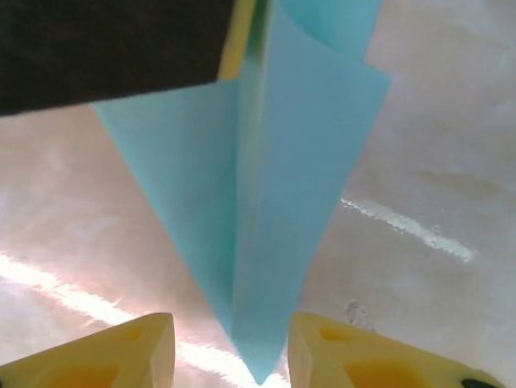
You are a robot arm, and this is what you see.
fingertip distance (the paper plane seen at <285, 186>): 4.3 cm.
